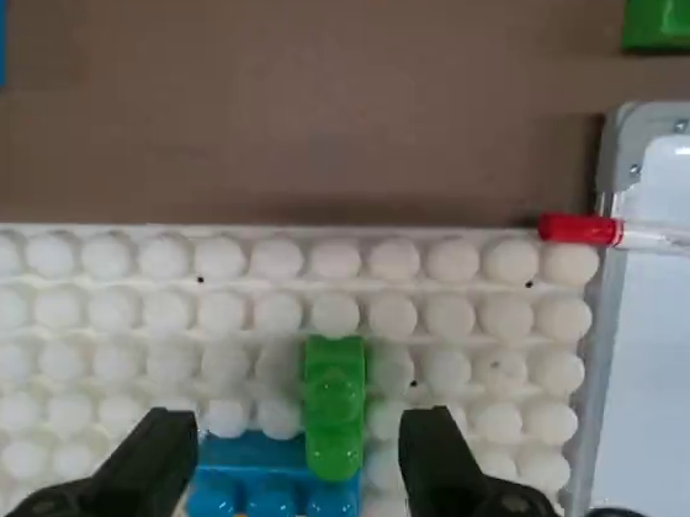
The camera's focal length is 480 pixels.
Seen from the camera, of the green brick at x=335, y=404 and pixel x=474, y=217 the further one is pixel x=474, y=217.
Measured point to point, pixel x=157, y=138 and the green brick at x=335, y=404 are 18.5 cm apart.
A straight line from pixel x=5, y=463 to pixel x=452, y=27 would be 37.2 cm long.
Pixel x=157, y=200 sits 28.6 cm from the camera.
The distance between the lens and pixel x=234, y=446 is 27.1 cm.
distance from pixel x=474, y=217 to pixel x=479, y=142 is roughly 4.4 cm
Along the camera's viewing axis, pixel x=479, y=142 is 27.9 cm out.
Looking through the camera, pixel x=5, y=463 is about 28.3 cm away.
